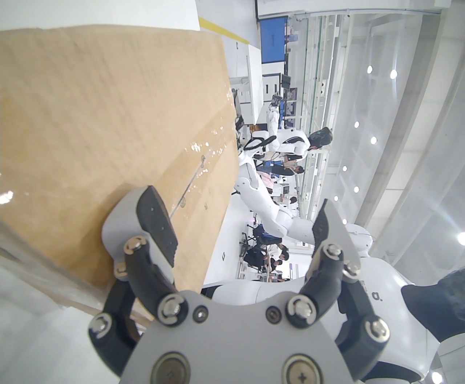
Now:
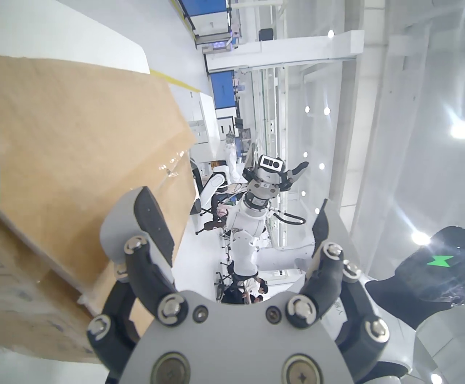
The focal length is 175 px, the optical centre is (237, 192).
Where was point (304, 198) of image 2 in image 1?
[345, 174]
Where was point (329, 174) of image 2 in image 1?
[381, 151]
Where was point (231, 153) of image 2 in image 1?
[273, 118]
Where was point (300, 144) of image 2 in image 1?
[353, 111]
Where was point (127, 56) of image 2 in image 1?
[175, 4]
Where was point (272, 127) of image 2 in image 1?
[323, 88]
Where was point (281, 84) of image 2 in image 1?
[343, 35]
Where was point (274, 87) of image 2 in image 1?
[334, 39]
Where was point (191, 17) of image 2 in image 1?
out of view
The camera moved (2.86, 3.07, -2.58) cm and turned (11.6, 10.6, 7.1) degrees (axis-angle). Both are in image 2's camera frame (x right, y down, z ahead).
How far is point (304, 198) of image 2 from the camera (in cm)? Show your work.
In image 1: (345, 174)
Lens distortion: small
Without the rotation = (345, 174) rotated by (-11.6, -10.6, -7.1) degrees = (303, 199)
Parallax in x = 303 - 304 = -1 px, too small to triangulate
Depth ≈ 859.1 cm
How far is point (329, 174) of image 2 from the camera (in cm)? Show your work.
In image 1: (381, 151)
Lens distortion: too large to triangulate
Depth ≈ 768.4 cm
